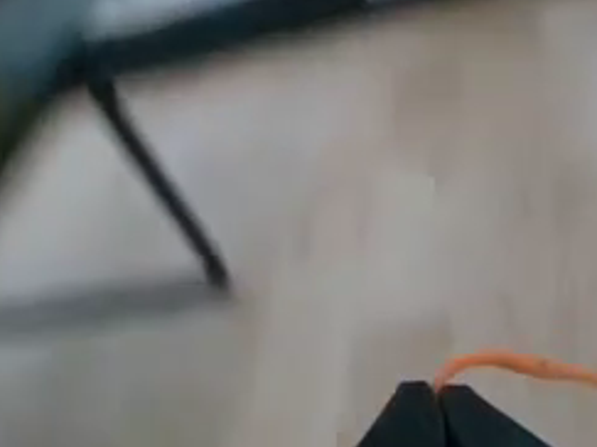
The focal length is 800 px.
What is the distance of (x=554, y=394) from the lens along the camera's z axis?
294mm

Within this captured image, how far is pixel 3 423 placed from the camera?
16.20 inches

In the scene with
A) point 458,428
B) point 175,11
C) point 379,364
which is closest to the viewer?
point 458,428

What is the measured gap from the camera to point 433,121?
45.5 centimetres

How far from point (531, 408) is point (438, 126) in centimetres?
20.0

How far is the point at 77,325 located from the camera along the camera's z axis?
17.52 inches

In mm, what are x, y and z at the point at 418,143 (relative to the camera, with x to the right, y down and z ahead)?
(68, -44, 445)

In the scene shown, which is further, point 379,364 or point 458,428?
point 379,364

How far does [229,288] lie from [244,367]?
0.187 ft

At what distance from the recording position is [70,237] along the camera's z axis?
515 millimetres

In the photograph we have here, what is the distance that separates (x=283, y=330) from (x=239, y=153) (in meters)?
0.166

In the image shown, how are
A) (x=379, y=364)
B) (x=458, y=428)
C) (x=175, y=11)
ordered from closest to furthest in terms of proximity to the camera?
1. (x=458, y=428)
2. (x=379, y=364)
3. (x=175, y=11)

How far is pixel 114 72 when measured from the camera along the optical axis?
0.665 meters

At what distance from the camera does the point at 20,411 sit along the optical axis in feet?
1.354

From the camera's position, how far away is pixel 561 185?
14.76 inches

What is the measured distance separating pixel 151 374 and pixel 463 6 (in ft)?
1.046

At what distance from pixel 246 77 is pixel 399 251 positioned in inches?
9.52

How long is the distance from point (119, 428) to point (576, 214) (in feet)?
0.769

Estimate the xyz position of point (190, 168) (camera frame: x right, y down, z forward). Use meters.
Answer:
(-0.068, -0.034, 0.520)

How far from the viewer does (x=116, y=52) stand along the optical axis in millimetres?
673

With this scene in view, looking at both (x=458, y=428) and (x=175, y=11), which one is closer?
(x=458, y=428)

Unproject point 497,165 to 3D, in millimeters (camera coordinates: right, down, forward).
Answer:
(103, -29, 404)
